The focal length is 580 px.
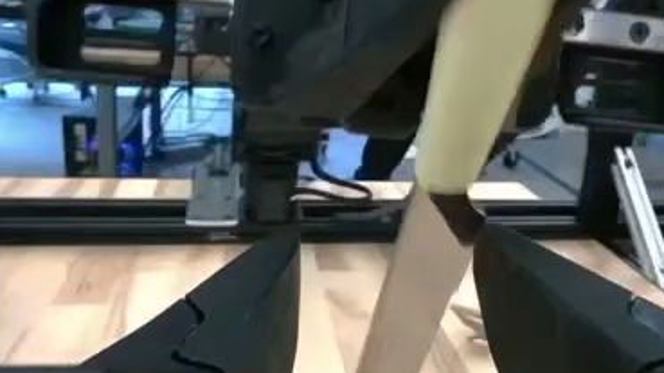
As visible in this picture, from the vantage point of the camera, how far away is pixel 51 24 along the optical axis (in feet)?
0.476

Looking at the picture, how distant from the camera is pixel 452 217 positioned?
98mm

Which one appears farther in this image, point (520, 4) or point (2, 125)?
point (2, 125)

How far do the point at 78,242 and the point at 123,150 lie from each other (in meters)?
1.509

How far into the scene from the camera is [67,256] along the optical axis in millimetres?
533

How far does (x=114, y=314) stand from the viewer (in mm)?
455

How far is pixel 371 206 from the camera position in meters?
0.643

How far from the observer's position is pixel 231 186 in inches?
26.13

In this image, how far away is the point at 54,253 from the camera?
539 millimetres

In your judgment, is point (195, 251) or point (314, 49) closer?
point (314, 49)

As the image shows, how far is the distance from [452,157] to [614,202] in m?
0.603

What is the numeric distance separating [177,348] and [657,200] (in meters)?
0.775

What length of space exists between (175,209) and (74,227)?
10.0 centimetres

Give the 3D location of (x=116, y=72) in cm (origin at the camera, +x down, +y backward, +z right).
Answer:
(-3.0, -15.4, -5.8)

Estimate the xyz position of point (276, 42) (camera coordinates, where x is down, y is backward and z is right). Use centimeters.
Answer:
(-3.4, -13.4, -1.3)

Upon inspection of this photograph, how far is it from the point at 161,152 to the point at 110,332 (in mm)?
2159

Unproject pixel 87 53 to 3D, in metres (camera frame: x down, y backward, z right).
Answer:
(-0.035, -0.152, -0.065)

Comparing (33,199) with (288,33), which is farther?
(33,199)

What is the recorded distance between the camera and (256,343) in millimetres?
71

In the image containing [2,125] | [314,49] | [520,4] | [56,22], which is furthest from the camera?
[2,125]

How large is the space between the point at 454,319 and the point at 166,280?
0.244m

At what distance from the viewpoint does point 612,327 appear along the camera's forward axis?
6.7 centimetres

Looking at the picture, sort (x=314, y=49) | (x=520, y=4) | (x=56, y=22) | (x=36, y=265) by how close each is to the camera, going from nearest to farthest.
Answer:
(x=520, y=4)
(x=314, y=49)
(x=56, y=22)
(x=36, y=265)
